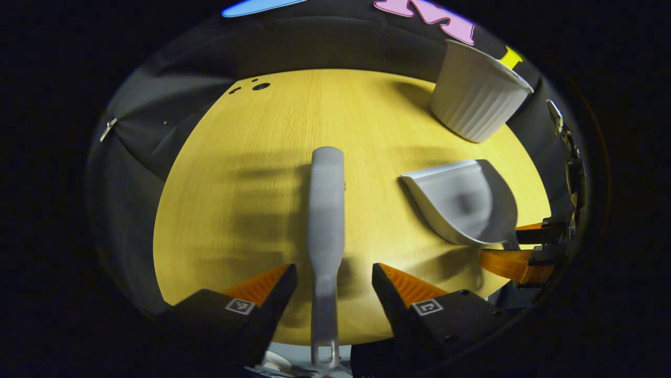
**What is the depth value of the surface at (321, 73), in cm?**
The camera is 41.1 cm from the surface at (321, 73).

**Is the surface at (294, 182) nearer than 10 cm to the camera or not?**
No.

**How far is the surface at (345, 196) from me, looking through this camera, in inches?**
8.7 in from the camera.

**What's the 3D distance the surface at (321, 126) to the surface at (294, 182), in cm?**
Around 13.3 cm.

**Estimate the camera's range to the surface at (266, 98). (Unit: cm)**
Maybe 33.2 cm.

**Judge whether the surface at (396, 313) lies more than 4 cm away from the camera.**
Yes.

